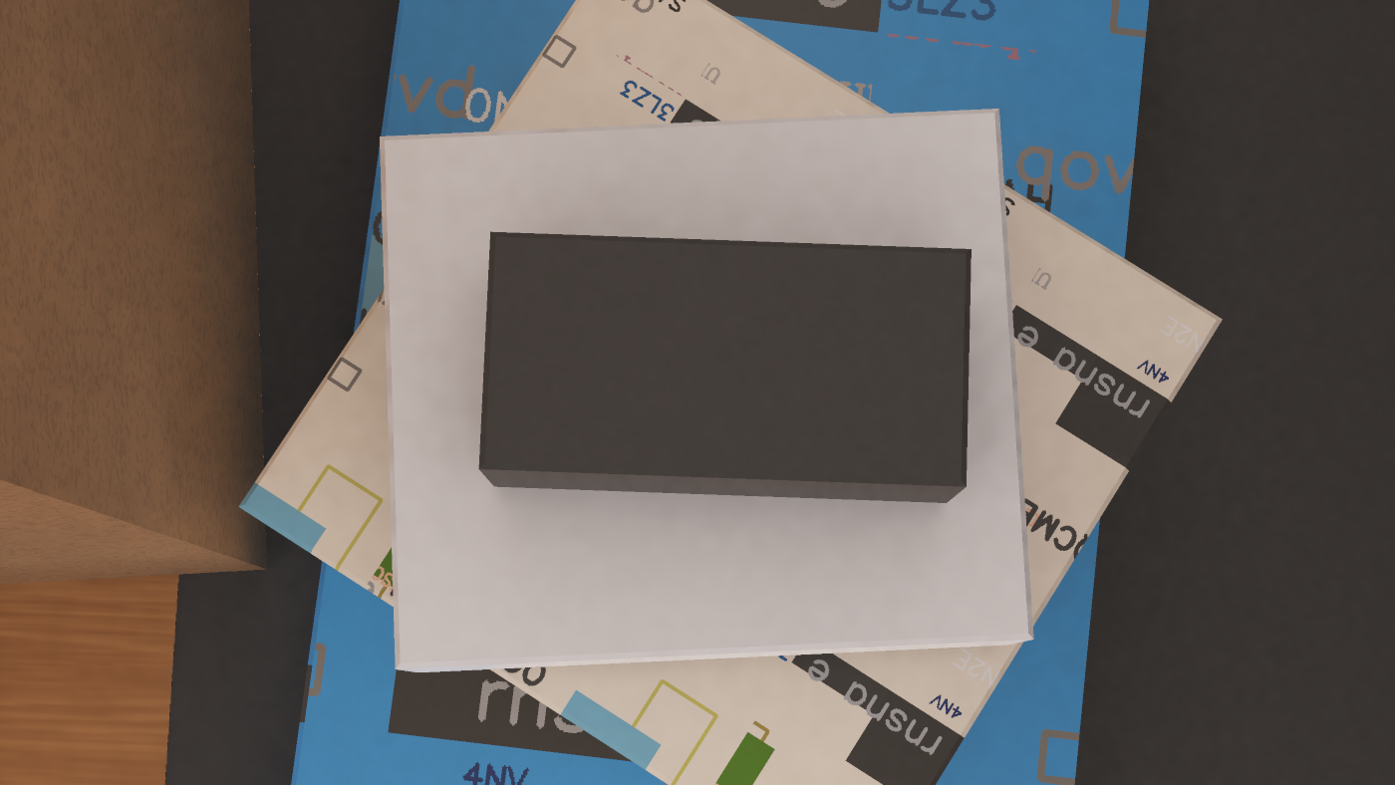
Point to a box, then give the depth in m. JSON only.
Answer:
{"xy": [726, 368], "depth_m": 0.304}

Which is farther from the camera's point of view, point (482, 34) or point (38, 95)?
point (482, 34)

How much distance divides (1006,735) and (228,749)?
0.463 ft

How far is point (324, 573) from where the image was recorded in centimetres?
41.6

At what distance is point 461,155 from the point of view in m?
0.334

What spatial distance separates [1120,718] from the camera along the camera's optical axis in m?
0.435

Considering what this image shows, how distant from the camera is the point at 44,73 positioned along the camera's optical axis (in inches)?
11.74

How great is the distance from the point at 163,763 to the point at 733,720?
0.131 meters

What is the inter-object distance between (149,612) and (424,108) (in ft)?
0.346

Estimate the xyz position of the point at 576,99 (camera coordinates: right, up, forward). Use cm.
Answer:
(-1.9, 4.5, 36.6)

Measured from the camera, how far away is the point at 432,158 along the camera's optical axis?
0.334 metres

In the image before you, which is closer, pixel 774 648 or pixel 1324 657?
pixel 774 648

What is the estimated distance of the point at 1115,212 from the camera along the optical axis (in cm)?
42.4

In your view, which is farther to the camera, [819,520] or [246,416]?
[246,416]

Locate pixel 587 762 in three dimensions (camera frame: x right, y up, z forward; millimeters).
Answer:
(-19, -64, 411)

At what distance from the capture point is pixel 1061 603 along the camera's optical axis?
0.415m

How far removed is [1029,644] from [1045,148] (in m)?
0.088

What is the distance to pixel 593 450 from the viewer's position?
303mm
